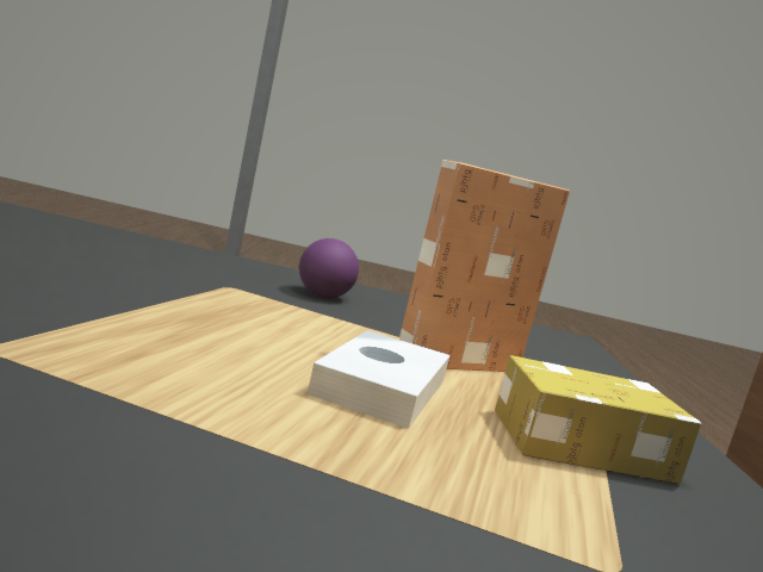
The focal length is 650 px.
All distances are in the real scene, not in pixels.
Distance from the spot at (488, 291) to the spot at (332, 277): 19.5 centimetres
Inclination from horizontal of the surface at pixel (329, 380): 90 degrees
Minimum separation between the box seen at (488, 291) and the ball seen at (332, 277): 15.5 centimetres
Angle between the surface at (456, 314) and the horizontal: 90 degrees
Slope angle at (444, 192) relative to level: 90 degrees
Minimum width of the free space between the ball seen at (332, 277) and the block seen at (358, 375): 16.3 centimetres
